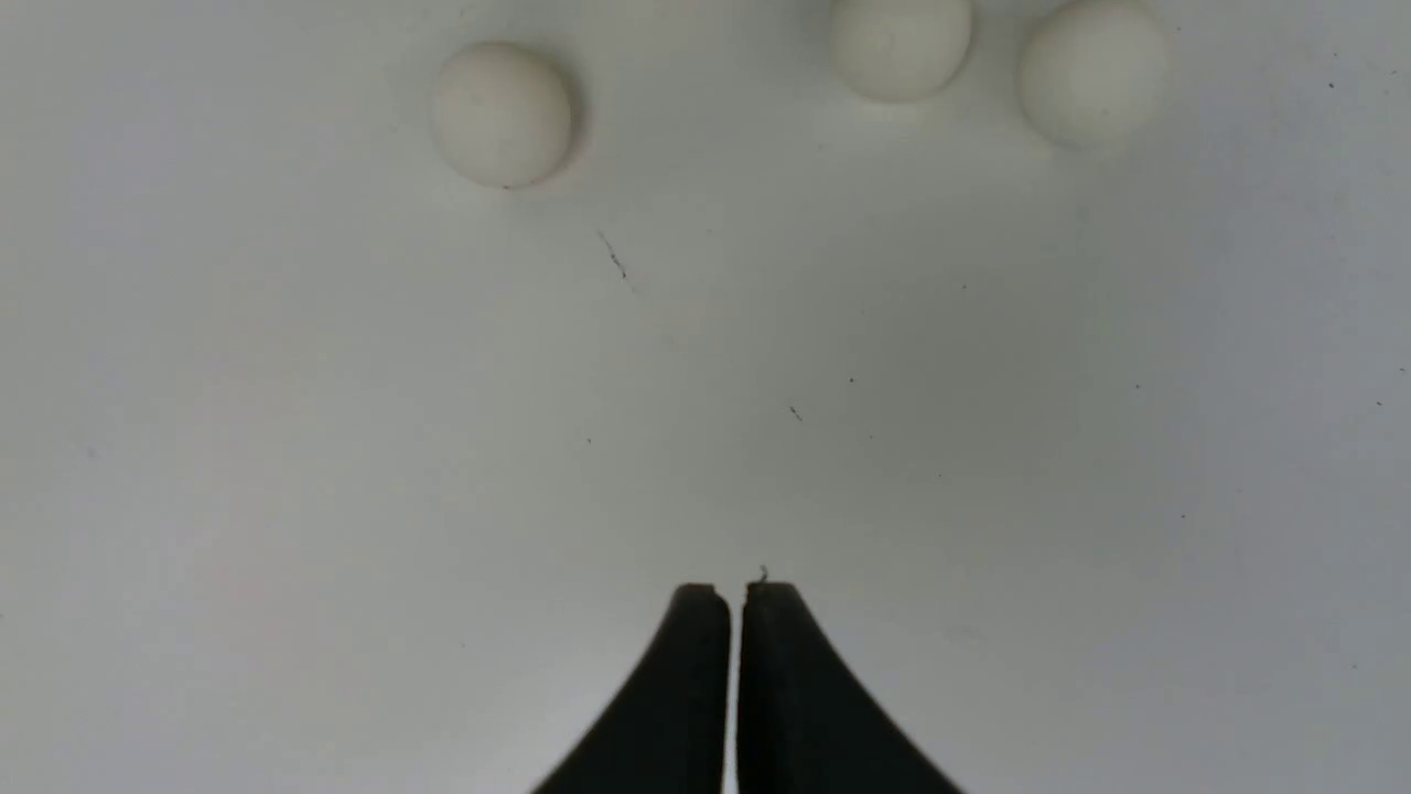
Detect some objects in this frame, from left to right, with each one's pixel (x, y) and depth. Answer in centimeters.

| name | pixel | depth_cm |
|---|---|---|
| white ball | [502, 114] | 27.0 |
| white ball | [884, 50] | 26.9 |
| white ball | [1094, 72] | 26.1 |

